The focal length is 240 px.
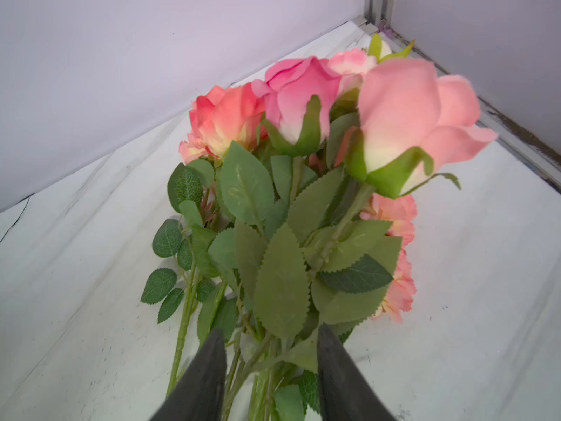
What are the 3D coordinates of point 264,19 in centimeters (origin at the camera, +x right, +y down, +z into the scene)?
(-2.5, -26.7, 35.0)

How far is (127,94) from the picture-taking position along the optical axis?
34.7 centimetres

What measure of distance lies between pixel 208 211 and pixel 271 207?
4.55 inches

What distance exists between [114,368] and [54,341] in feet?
0.309

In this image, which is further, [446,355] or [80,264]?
[80,264]

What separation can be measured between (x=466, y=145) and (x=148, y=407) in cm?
29.6

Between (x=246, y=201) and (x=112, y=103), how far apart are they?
337mm

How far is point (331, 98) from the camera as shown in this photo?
0.153 meters

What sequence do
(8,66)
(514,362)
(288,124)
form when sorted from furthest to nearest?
(8,66) > (514,362) > (288,124)

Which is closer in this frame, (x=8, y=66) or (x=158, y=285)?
(x=158, y=285)

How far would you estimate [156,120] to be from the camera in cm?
39.0

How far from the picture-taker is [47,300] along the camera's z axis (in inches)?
10.93

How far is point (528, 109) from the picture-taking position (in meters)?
0.258

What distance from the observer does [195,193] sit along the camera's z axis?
0.780ft

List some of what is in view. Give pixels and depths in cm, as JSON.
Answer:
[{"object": "pink flowers", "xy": [398, 109], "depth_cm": 12.3}]

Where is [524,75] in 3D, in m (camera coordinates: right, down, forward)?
(0.245, -0.127, 0.249)

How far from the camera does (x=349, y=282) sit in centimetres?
14.6

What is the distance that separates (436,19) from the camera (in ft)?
1.004
